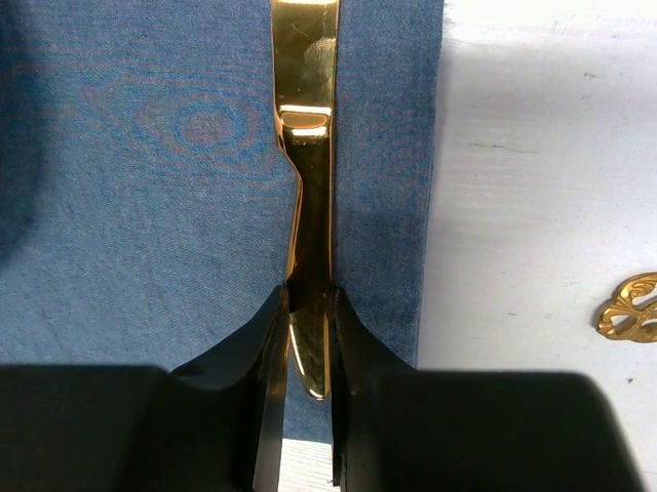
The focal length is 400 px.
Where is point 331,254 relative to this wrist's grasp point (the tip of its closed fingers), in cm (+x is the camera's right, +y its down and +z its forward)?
(0.7, -1.6, -1.3)

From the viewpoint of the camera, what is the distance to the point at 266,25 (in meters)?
0.110

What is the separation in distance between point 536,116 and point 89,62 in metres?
0.135

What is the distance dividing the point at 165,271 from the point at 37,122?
67 millimetres

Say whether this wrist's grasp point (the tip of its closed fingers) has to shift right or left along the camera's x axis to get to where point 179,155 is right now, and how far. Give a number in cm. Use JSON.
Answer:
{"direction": "left", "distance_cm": 4.3}

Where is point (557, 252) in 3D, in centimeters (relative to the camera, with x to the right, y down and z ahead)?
(7.3, 0.0, 12.8)

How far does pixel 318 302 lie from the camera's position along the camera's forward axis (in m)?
0.142

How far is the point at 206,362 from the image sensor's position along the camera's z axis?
3.14 inches

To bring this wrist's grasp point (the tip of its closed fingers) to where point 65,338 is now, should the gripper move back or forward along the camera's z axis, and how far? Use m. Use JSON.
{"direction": "forward", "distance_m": 0.035}

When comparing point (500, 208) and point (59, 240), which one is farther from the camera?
point (59, 240)

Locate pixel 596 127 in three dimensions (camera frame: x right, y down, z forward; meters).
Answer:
(0.074, -0.035, 0.110)

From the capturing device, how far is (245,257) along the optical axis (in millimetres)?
146

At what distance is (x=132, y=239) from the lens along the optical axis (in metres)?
0.151

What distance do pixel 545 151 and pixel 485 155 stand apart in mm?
17

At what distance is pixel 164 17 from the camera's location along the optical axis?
114mm

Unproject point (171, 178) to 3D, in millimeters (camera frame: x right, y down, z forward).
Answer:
(-54, -25, 137)

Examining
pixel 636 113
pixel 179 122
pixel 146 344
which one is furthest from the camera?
pixel 146 344

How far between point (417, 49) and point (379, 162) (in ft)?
0.104

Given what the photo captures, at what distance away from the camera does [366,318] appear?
148mm

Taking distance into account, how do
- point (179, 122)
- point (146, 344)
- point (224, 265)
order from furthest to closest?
point (146, 344) > point (224, 265) > point (179, 122)

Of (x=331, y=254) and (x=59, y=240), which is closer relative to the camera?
(x=331, y=254)

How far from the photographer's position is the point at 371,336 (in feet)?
0.318

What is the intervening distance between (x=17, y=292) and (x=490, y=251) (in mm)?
197

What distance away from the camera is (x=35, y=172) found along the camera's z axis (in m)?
0.146

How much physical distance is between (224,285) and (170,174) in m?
0.045

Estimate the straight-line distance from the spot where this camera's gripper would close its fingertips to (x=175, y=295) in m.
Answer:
0.056
